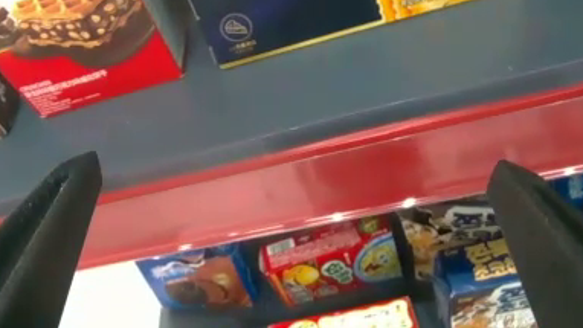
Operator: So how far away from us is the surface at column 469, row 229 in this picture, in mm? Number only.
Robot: 476
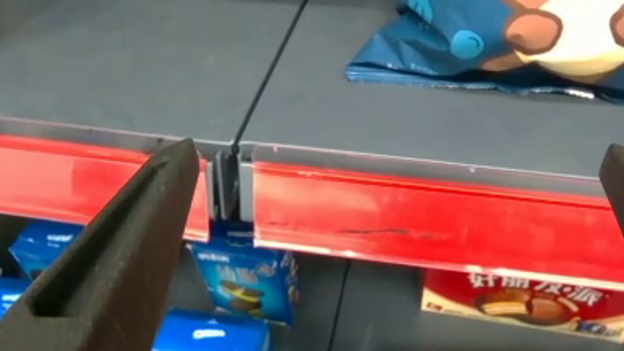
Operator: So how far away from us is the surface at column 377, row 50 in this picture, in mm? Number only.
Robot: 274
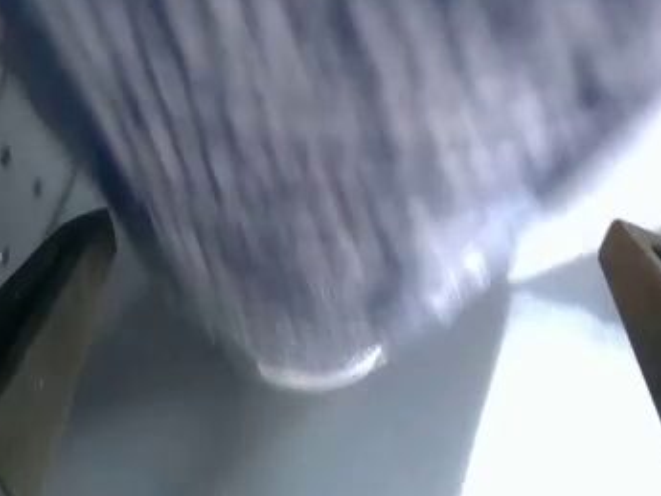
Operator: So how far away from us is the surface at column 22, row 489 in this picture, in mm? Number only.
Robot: 84
